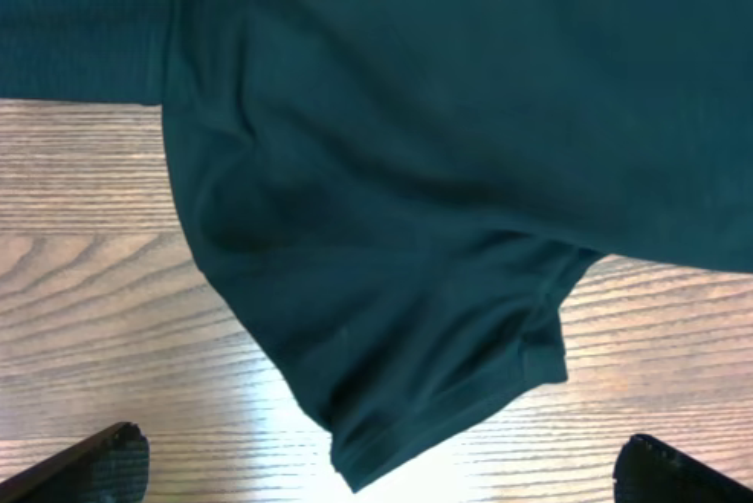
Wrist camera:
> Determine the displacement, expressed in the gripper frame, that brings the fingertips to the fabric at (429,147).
Right: 22 mm; up: 22 mm; forward: 176 mm
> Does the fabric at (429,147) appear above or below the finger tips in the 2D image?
Above
